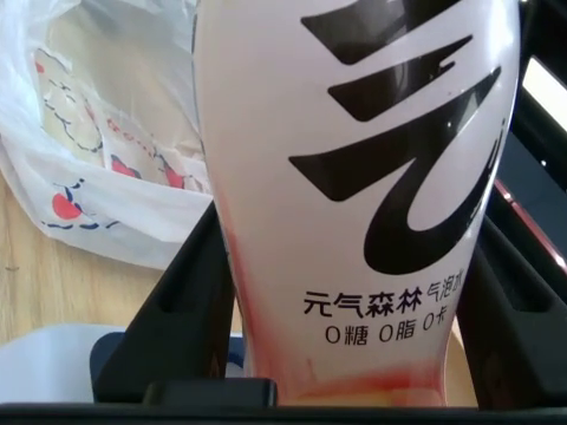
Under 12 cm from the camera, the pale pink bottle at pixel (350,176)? Yes
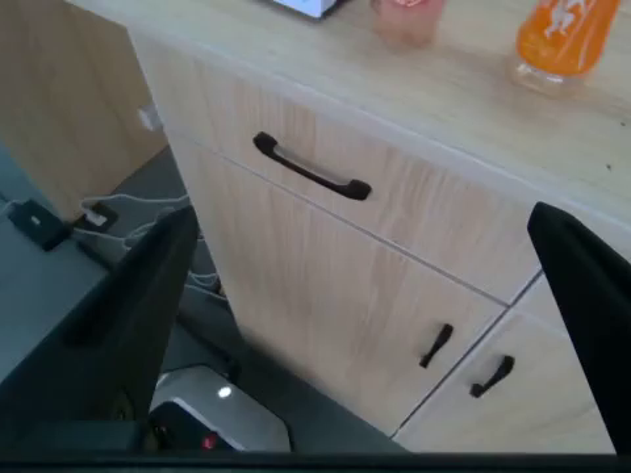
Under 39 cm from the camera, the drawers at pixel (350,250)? No
